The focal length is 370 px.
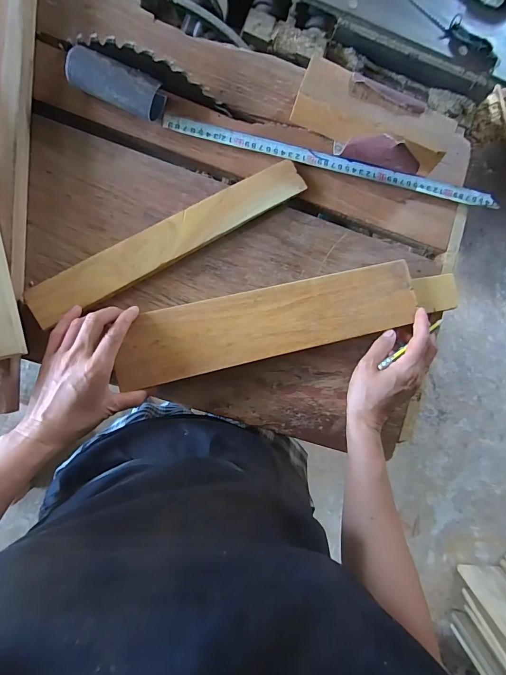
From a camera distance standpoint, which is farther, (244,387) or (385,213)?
(385,213)

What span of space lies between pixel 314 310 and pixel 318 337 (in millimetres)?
33

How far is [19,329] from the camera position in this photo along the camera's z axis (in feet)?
1.26

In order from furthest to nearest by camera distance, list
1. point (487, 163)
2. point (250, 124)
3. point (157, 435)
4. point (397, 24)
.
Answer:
point (487, 163), point (397, 24), point (250, 124), point (157, 435)

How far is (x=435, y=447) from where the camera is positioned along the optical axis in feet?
4.45

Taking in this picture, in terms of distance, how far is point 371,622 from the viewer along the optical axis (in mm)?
169

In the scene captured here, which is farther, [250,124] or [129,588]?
[250,124]

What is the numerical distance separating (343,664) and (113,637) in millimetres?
95

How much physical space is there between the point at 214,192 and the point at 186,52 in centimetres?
18.9

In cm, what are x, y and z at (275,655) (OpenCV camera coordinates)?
(0.9, 12.9, 14.8)

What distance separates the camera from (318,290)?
1.457ft

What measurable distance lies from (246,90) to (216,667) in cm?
57.1

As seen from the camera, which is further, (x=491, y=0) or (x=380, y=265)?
(x=491, y=0)

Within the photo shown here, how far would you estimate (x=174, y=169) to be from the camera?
46.5cm

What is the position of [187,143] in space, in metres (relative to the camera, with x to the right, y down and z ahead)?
(-0.084, -0.250, 0.469)

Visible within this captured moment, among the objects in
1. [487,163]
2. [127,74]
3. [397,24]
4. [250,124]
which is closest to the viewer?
[127,74]

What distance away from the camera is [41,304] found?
0.41 meters

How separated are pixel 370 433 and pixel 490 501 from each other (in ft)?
4.29

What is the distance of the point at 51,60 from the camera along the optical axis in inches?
17.97

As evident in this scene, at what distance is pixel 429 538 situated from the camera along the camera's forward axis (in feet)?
4.34

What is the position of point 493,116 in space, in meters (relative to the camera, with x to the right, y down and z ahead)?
(0.977, -0.898, 1.483)

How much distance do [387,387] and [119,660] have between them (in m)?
0.34

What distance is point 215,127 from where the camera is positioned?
0.47 metres
